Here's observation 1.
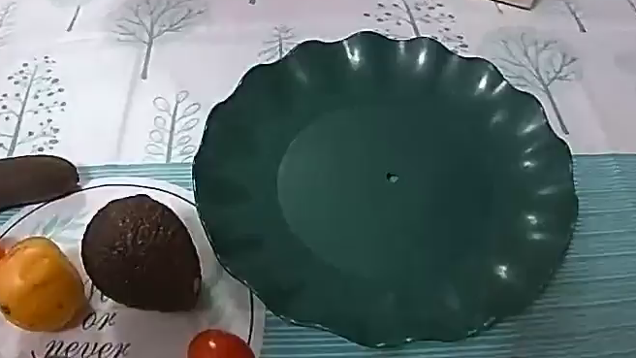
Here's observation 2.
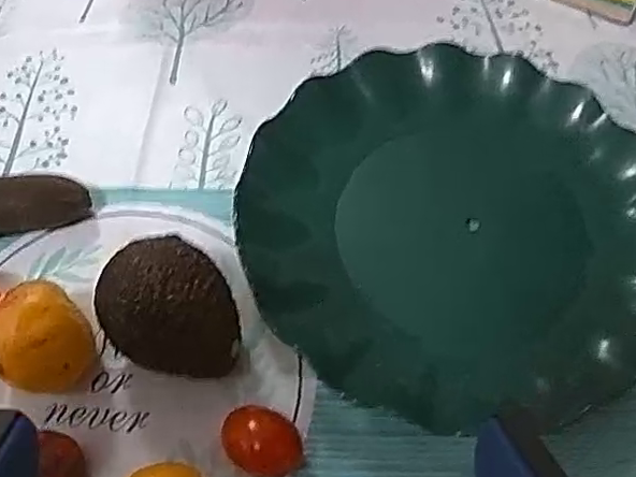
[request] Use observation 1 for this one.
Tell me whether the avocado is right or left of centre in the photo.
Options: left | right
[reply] left
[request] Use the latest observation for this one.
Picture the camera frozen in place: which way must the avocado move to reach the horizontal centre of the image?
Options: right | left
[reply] right
